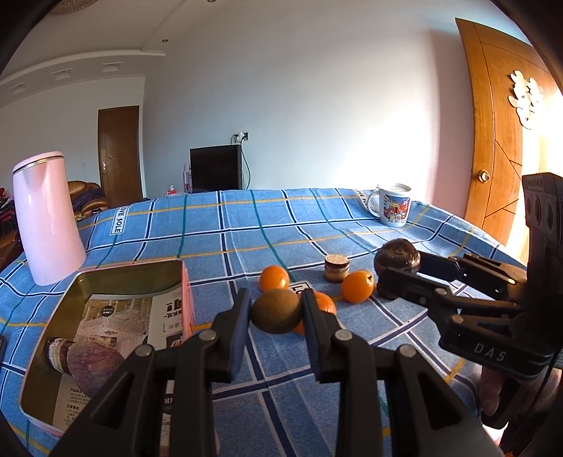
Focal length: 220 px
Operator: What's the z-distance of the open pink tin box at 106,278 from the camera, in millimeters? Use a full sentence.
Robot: The camera sees the open pink tin box at 106,278 at a depth of 198 millimeters.
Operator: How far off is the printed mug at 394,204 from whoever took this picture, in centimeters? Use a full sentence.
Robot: The distance between the lens and the printed mug at 394,204 is 45.5 centimeters.
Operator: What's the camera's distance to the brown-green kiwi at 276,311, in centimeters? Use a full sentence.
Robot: From the viewpoint of this photo, the brown-green kiwi at 276,311 is 10.3 centimeters away.
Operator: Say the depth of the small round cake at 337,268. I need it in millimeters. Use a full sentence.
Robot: The small round cake at 337,268 is at a depth of 262 millimeters.
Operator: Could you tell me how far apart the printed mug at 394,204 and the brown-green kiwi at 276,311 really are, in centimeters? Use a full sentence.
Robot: The Euclidean distance from the printed mug at 394,204 to the brown-green kiwi at 276,311 measures 47.0 centimeters.
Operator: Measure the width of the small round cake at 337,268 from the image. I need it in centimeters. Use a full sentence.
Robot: Edge to edge, the small round cake at 337,268 spans 3.3 centimeters.
